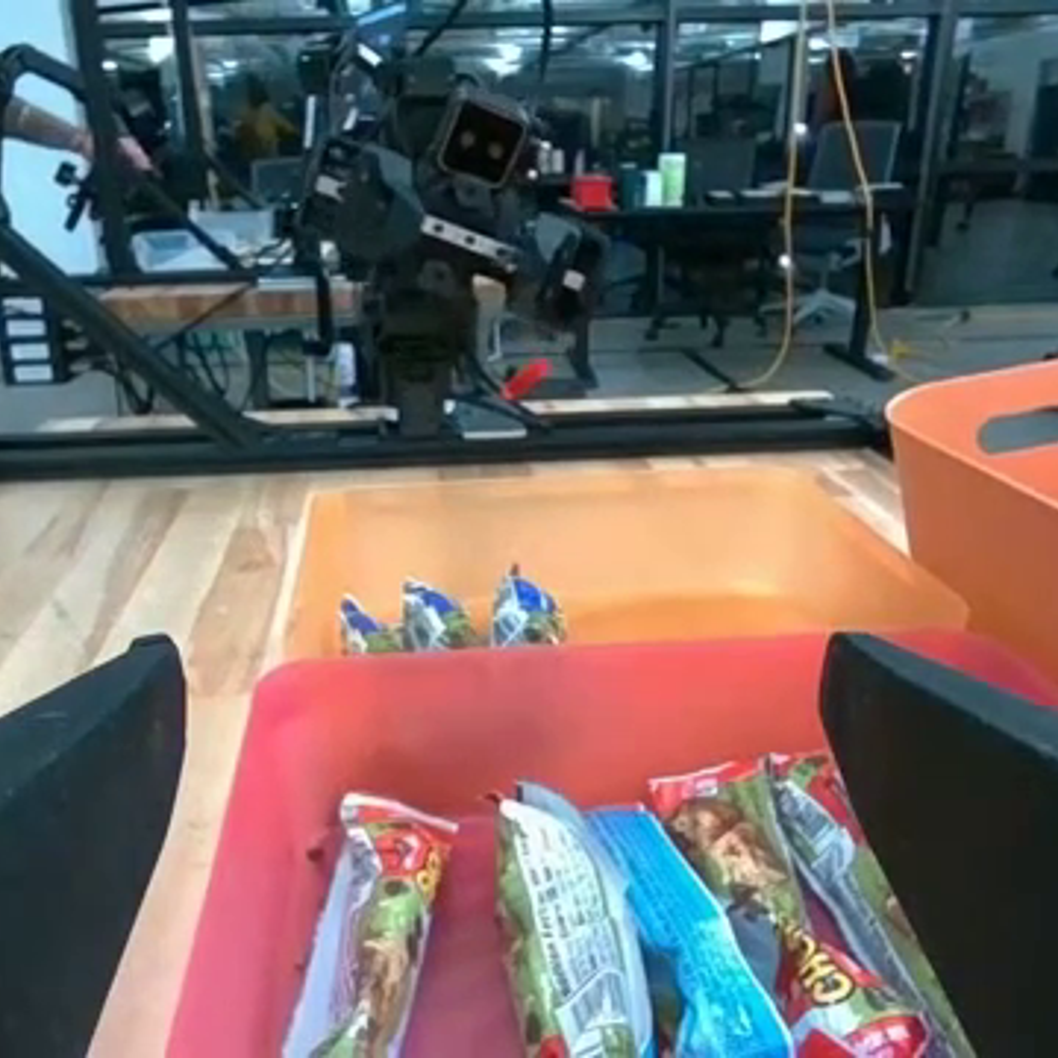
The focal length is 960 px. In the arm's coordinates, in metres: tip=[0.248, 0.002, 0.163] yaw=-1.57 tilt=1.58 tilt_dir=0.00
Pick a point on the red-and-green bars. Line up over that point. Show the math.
Red-and-green bars: at (565, 930)
Where the gripper would land: below the picture
Gap right in the picture: about 0.013 m
Gap up in the picture: about 0.110 m
Picture right, in the arm's axes = (cos(yaw), sin(yaw)) = (cos(-1.57), sin(-1.57)) = (0.001, -1.000)
Picture up, in the arm's axes = (-sin(yaw), cos(yaw)) = (1.000, 0.001)
Move = gap right * picture right + gap up * picture up = 0.013 * (0.001, -1.000) + 0.110 * (1.000, 0.001) = (0.110, -0.013) m
Goal = tip + move = (0.248, 0.002) + (0.110, -0.013) = (0.358, -0.011) m
Length of the move = sqrt(0.110^2 + (-0.013)^2) = 0.111 m
Lined up before moving (within 0.02 m)? 0.111 >= 0.02, so no
